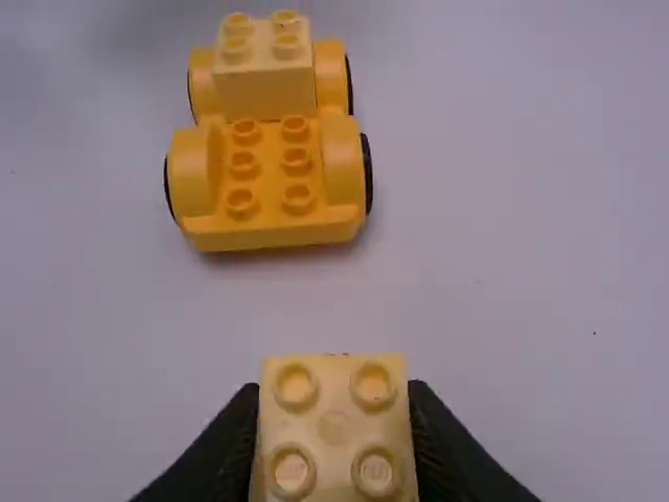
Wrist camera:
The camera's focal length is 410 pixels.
[INFO] claw tip to the block at x=332, y=423 distance (inches): 0.5
